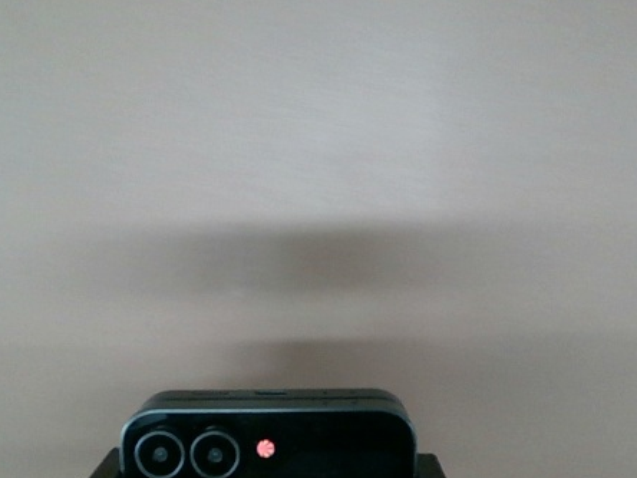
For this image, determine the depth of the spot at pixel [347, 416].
Roughly 12.8 centimetres from the viewpoint.
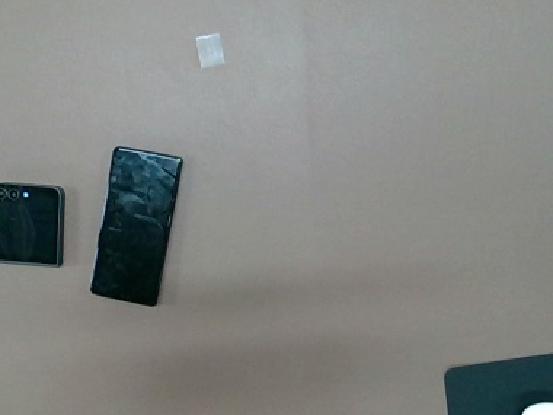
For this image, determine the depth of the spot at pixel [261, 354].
Roughly 59.5 centimetres from the viewpoint.
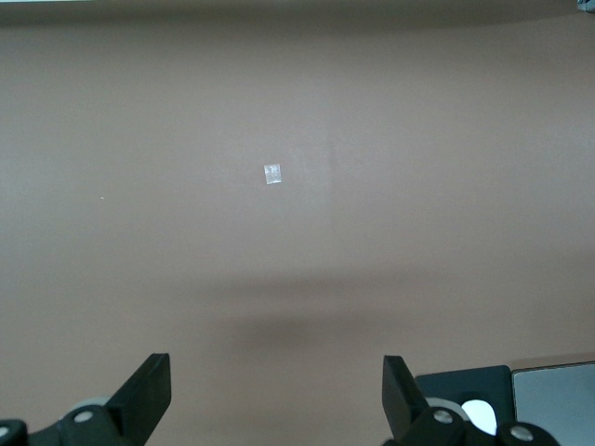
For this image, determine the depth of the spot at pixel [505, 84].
Roughly 57.1 centimetres from the viewpoint.
